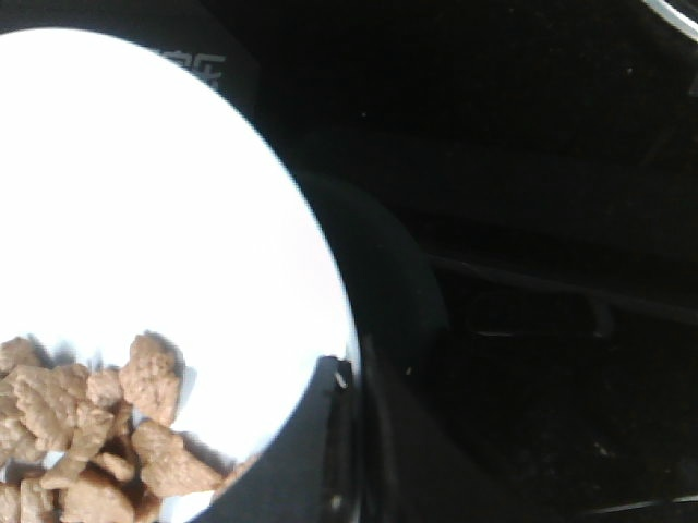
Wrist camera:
depth to pixel (347, 101): 18 centimeters
depth to the plate at pixel (131, 196): 14 centimeters
depth to the meat at pixel (98, 435): 14 centimeters
